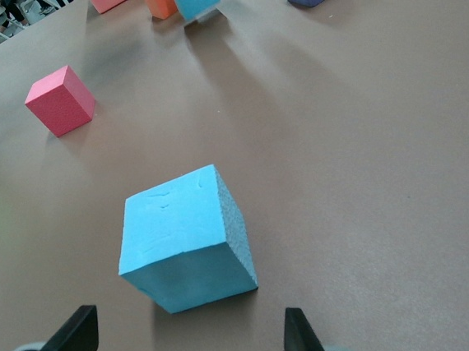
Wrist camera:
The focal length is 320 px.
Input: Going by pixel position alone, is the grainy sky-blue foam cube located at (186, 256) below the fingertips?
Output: No.
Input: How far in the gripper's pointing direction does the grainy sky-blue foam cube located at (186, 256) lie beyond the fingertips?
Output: 8 mm.
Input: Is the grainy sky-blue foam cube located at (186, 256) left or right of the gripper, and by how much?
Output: Left by 4 mm.
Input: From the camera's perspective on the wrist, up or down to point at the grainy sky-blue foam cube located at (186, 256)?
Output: Up.
